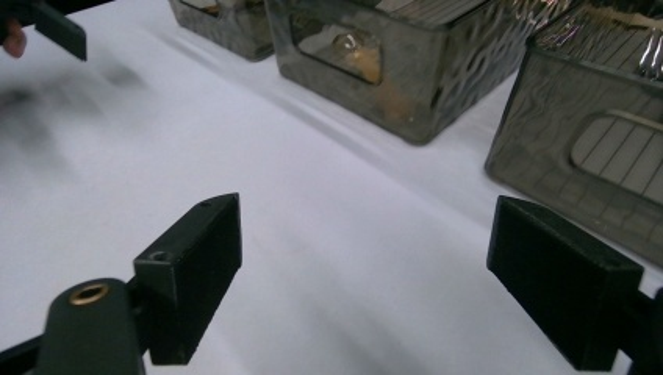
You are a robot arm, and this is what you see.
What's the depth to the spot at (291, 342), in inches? 5.6 in
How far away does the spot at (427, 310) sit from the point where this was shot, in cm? 14.7 cm
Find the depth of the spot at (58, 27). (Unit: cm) 24.7 cm
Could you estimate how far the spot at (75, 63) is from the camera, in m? 0.341 m
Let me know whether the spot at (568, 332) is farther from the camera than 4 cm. Yep
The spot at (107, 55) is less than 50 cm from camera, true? Yep
